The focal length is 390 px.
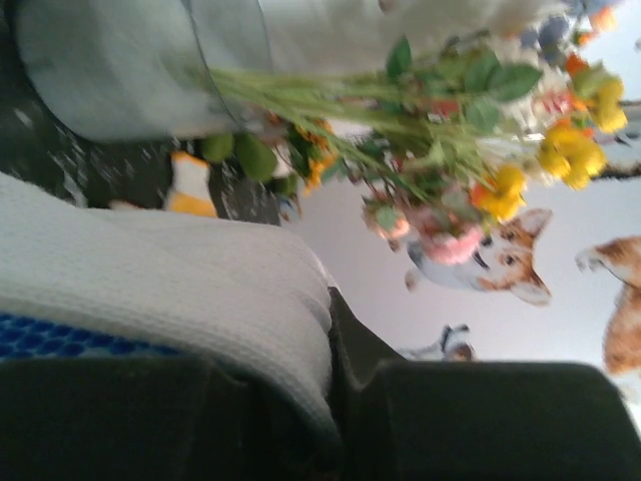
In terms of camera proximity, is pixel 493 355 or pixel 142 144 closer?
pixel 142 144

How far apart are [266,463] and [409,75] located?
1.349 ft

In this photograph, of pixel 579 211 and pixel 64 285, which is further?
pixel 579 211

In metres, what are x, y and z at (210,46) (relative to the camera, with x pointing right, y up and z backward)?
(-0.103, 0.200, -0.394)

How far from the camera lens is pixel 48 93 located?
1.068ft

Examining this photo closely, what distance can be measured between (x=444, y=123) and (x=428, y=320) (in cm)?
58.9

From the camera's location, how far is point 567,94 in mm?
388

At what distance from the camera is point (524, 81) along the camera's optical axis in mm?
352

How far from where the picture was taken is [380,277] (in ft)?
3.063

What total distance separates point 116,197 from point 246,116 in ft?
0.547

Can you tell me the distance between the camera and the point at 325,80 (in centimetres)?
41.1

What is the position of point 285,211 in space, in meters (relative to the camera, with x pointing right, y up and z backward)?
(-0.068, 0.082, -1.003)

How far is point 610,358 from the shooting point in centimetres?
79.0

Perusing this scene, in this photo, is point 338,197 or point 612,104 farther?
point 338,197

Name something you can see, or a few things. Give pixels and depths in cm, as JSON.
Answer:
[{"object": "blue-and-white glove", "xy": [149, 281], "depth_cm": 7.1}]

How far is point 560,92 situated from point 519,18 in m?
0.152

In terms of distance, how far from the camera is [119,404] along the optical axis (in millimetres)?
32

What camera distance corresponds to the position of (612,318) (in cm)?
79.2
